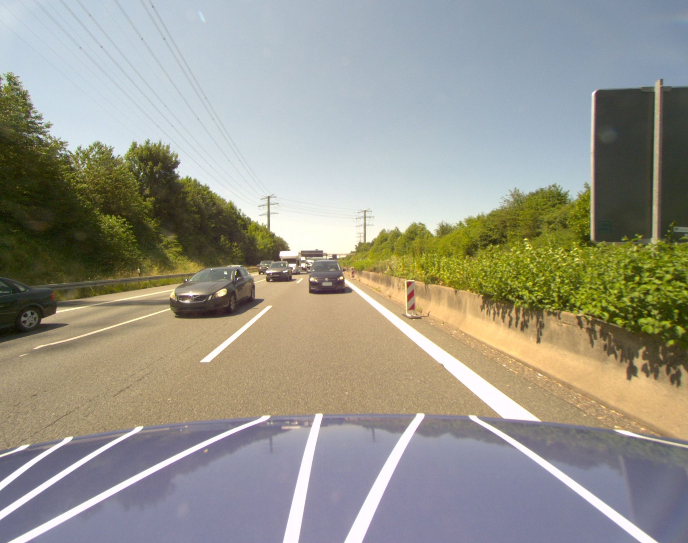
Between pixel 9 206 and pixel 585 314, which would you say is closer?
pixel 585 314

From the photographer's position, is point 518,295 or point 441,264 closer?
point 518,295

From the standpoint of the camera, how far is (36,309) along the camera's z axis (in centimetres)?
684

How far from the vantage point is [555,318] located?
411 centimetres

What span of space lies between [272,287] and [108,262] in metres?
13.8

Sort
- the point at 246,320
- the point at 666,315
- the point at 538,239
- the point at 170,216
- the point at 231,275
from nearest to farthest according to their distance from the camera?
the point at 666,315, the point at 246,320, the point at 231,275, the point at 538,239, the point at 170,216

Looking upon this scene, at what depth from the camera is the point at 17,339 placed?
6489mm

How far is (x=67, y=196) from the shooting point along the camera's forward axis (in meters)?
19.3

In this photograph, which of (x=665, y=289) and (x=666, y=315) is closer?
(x=666, y=315)

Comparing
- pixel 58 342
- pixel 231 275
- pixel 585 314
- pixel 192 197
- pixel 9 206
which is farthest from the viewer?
pixel 192 197

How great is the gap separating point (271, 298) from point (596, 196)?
11738 millimetres

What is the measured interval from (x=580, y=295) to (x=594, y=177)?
1.67 meters

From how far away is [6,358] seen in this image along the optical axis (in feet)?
17.0

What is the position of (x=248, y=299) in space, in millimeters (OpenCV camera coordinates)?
(-3654, 1048, 11050)

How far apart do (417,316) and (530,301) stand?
3.96 metres

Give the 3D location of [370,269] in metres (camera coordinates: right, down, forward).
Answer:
(1.57, -0.17, 19.49)

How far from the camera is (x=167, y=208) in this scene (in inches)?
1556

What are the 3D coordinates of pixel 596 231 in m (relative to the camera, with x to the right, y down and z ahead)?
(3.17, -0.52, 4.08)

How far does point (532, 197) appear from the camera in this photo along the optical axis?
42689mm

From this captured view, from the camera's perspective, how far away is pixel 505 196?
47719 millimetres

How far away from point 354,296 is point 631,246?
33.9ft

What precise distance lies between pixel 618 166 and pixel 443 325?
4.19 meters

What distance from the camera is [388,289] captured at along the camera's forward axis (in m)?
13.5
